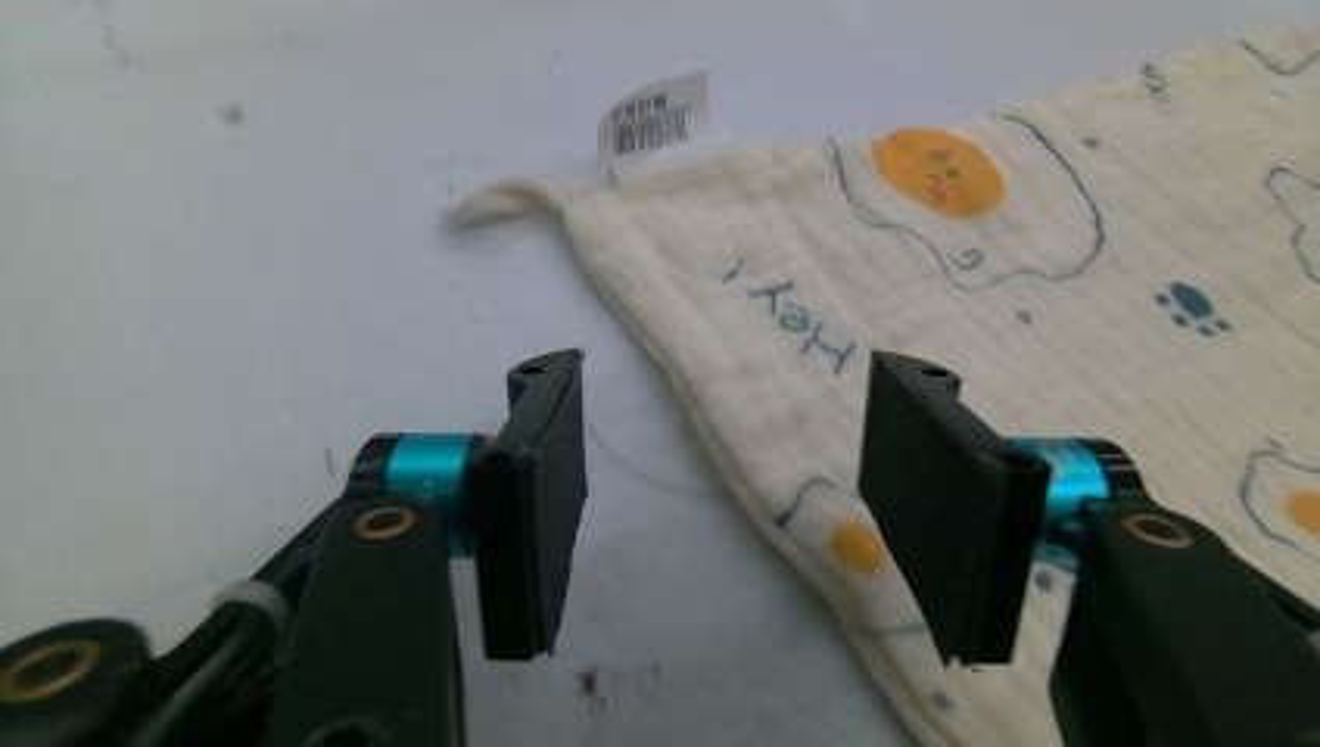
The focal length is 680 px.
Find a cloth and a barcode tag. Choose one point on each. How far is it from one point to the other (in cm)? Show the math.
Cloth: at (1066, 244), depth ~ 16.7 cm
Barcode tag: at (658, 119), depth ~ 17.6 cm
Offset in the image plane ~ 10.7 cm
Depth offset = 17.6 - 16.7 = 0.9 cm
Straight-line distance = sqrt(offset in the image plane**2 + depth offset**2) = sqrt(10.7**2 + 0.9**2) = 10.7 cm
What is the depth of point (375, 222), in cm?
14.9
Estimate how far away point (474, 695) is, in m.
0.097
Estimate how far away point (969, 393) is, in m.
0.137
